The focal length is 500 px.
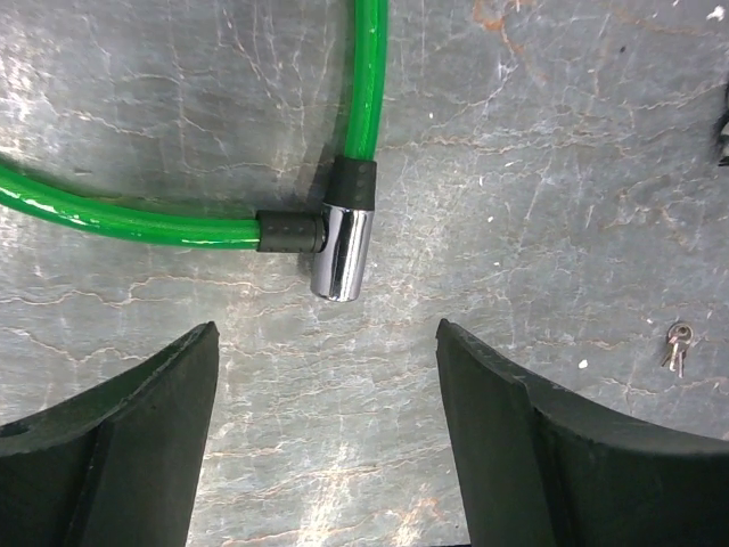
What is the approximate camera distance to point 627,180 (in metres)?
0.276

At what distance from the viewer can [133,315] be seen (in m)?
0.194

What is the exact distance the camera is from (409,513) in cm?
31.0

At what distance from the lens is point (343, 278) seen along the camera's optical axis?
0.666ft

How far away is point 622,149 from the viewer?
10.48 inches

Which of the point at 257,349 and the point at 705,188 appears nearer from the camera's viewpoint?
the point at 257,349

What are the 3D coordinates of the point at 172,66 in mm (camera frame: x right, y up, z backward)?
(-67, 72, -168)

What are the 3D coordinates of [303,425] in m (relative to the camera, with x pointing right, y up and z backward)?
(-0.031, -0.078, -0.250)

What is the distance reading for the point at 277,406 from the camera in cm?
23.9

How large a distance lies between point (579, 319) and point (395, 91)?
184 millimetres

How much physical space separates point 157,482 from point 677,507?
8.5 cm

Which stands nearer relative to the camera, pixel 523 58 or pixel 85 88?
pixel 85 88

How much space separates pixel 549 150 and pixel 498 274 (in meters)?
0.066

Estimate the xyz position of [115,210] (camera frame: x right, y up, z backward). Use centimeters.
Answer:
(-8.8, 2.2, -16.9)

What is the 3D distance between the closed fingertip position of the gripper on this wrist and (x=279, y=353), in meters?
0.087

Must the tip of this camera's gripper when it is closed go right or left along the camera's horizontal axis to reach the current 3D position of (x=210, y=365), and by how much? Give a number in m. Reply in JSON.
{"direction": "left", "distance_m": 0.033}

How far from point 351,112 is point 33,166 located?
0.115 m

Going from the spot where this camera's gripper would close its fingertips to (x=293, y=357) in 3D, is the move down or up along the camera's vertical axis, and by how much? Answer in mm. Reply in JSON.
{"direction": "down", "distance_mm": 21}

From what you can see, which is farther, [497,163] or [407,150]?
[497,163]

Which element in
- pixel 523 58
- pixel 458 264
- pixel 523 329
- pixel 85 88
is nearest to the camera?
pixel 85 88

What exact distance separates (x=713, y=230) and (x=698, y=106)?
0.289 ft

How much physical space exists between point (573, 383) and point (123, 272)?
276 millimetres

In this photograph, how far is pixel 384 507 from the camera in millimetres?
298

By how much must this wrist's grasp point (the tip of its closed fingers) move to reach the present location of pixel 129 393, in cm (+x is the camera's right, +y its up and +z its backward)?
(-3.3, -0.3, 6.0)

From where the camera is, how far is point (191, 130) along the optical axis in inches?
7.01

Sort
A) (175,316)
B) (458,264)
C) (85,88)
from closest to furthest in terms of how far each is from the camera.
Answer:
(85,88) → (175,316) → (458,264)

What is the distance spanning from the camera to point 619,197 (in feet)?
0.913
